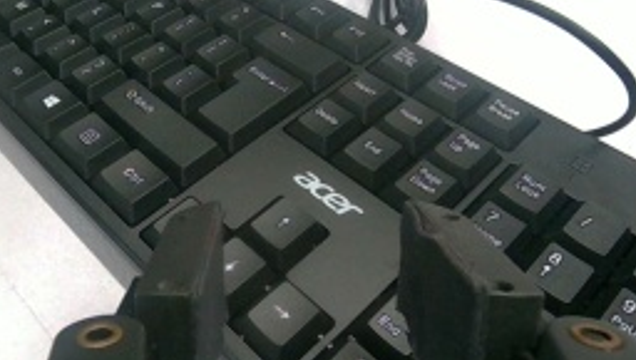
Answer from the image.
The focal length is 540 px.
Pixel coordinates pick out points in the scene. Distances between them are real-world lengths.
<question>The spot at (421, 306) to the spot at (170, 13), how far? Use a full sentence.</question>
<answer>A straight line from the spot at (421, 306) to the spot at (170, 13) would be 16.2 centimetres long.</answer>
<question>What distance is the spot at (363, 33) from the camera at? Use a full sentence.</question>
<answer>Along the camera's viewing axis, the spot at (363, 33) is 20.2 centimetres out.</answer>
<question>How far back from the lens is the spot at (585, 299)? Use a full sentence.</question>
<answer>In camera coordinates, the spot at (585, 299) has a depth of 14.0 centimetres.</answer>
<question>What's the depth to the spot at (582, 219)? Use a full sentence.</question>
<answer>From the lens, the spot at (582, 219) is about 15.1 centimetres away.</answer>
